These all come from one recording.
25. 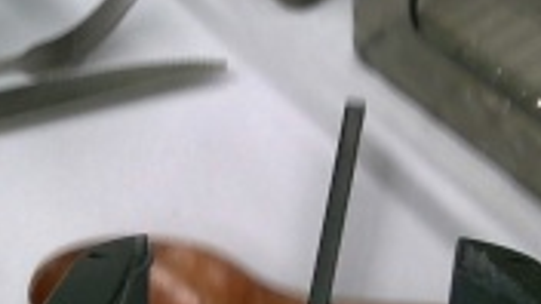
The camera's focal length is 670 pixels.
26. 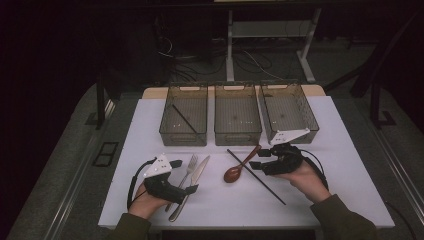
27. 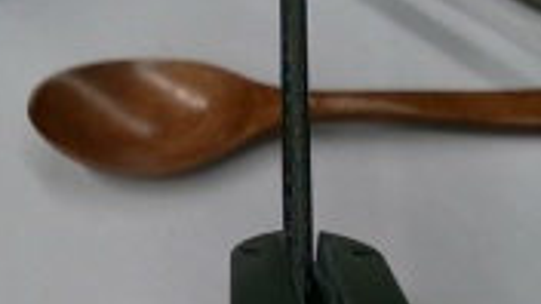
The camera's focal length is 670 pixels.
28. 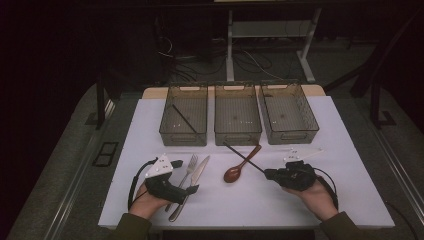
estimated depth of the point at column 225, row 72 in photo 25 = 0.261 meters
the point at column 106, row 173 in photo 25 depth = 0.234 meters
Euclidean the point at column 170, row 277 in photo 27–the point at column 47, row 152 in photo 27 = 0.064 meters
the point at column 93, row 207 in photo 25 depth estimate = 0.225 meters
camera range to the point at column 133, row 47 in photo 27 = 0.230 meters
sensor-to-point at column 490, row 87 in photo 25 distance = 0.198 meters
